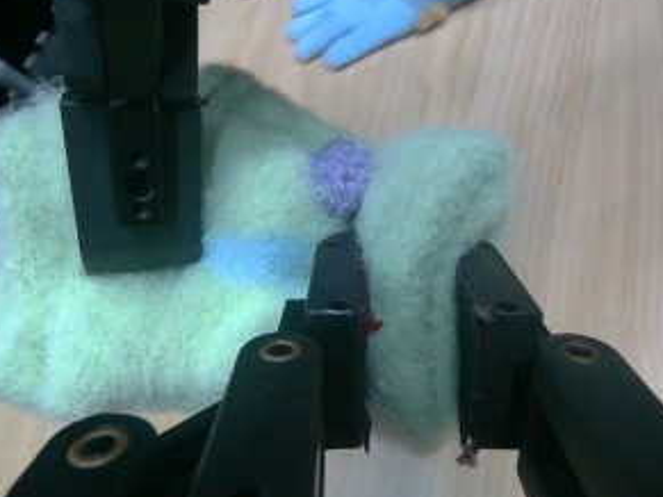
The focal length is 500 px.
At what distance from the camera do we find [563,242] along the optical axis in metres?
0.207

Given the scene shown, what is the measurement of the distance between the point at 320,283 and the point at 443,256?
0.024 meters

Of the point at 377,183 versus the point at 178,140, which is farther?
the point at 377,183

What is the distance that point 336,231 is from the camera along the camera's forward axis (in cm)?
10.2

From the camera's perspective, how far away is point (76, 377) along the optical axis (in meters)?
0.093

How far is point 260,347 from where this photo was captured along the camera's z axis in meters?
0.068

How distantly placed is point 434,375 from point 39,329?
73 millimetres

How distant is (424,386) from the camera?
0.084 meters

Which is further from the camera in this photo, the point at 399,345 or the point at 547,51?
the point at 547,51

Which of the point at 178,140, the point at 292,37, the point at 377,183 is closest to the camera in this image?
the point at 178,140

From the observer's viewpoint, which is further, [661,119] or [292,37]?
[292,37]

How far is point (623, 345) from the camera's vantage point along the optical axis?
18.2cm

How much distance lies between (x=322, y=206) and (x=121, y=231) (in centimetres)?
3.8

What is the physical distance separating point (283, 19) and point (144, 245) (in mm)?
312

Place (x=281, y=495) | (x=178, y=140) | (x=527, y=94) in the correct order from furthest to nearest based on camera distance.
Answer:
(x=527, y=94) > (x=178, y=140) > (x=281, y=495)

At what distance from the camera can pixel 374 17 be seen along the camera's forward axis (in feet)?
0.995

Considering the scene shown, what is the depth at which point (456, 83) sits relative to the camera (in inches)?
10.47

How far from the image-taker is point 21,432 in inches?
12.67

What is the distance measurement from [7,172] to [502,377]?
0.093m

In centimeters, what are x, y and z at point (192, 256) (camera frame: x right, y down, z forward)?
(-2.8, 0.2, 10.1)

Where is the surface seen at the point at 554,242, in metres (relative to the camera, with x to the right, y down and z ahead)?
(0.096, -0.002, 0.209)

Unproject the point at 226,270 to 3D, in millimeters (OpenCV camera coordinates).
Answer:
(-21, 4, 103)
